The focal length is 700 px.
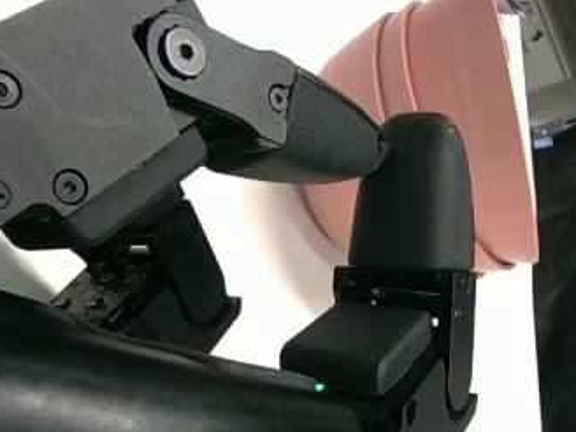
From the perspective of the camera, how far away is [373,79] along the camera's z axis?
10.58 inches

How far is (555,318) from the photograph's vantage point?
87.5cm

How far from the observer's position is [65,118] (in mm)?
78

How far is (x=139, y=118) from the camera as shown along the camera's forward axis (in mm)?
84

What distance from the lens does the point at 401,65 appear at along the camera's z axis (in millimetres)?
263

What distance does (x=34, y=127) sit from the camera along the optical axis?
75 millimetres

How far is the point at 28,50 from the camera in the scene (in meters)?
0.075

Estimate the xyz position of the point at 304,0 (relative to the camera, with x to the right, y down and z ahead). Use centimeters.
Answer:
(1.0, -11.4, 37.5)

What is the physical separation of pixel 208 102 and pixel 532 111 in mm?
1842

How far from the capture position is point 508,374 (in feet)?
1.723

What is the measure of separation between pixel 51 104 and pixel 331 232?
25.1cm

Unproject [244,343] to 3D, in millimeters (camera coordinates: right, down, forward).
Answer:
(-15, 47, 257)

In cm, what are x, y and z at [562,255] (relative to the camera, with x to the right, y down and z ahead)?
(38.0, 5.4, 92.0)

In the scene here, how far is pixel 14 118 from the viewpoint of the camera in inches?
2.90
